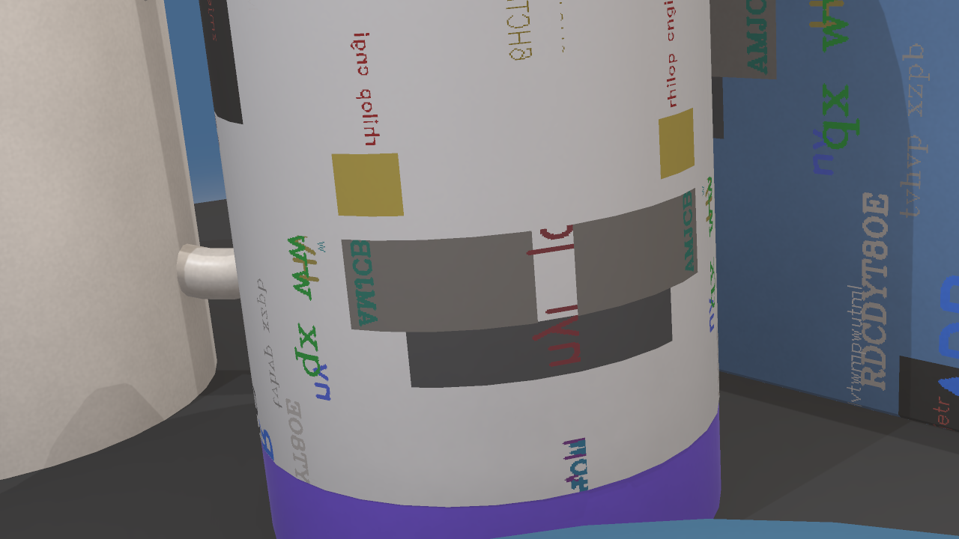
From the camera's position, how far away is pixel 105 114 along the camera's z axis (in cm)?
21.0

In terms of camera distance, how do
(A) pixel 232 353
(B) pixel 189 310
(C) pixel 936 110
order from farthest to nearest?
(A) pixel 232 353, (B) pixel 189 310, (C) pixel 936 110

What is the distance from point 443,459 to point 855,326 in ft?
0.287

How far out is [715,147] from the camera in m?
0.217

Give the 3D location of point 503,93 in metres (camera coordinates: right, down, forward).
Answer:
(0.003, -0.020, 0.139)

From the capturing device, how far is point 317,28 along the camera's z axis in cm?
14.0

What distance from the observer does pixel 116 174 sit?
0.213 meters

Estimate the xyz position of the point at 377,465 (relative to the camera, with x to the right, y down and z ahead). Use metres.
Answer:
(-0.013, 0.025, 0.155)

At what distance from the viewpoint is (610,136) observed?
14.5 centimetres

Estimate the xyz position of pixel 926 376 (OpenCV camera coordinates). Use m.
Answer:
(0.072, 0.017, 0.198)

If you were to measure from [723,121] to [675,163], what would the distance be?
0.065 meters

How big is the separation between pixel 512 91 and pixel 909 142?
8.1 cm

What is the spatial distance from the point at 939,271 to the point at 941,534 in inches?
2.65

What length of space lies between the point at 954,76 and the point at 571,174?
0.241ft

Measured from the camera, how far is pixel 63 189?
8.07 inches

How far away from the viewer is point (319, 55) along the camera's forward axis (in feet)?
0.462

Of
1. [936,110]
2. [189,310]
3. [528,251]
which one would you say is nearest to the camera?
[528,251]

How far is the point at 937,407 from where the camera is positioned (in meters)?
0.197

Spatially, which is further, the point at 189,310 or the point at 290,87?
the point at 189,310

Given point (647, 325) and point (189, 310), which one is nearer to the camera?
point (647, 325)

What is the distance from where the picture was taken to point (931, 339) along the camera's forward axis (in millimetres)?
195

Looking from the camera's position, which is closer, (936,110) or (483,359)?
(483,359)

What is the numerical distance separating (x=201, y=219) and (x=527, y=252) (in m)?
0.262
